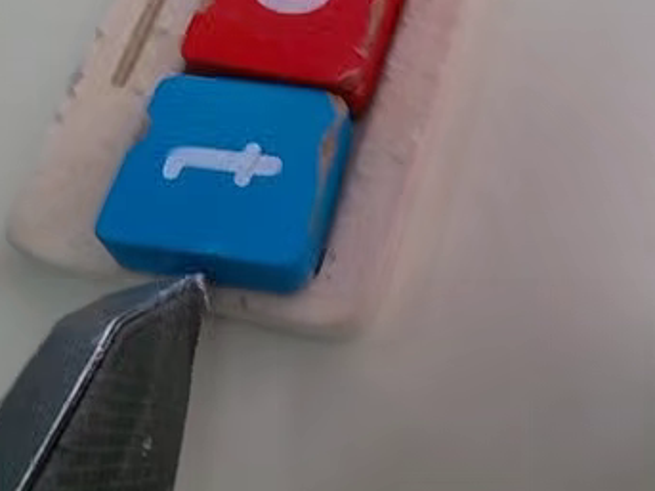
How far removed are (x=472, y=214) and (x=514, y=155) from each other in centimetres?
1.2

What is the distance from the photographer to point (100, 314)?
80 mm

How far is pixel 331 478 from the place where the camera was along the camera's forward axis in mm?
108

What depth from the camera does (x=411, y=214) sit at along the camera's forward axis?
0.118 metres

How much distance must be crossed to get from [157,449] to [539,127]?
0.250ft

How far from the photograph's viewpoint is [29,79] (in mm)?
138

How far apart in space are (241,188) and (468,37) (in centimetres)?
4.8

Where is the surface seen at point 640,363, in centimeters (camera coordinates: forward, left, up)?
(10.6, -4.6, -1.7)

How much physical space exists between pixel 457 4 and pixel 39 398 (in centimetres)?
9.2

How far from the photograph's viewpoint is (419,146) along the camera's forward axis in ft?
0.389

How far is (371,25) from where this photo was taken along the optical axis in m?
0.118

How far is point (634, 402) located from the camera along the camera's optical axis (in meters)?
0.104

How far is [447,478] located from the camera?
0.105 meters

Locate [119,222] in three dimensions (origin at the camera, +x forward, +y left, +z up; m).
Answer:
(0.110, 0.029, 0.003)

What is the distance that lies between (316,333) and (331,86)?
37mm

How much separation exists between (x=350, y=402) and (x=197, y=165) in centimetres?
4.1

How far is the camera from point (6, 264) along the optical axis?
12.7 cm

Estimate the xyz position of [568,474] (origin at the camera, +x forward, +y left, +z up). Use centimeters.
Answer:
(10.1, -3.3, -3.2)
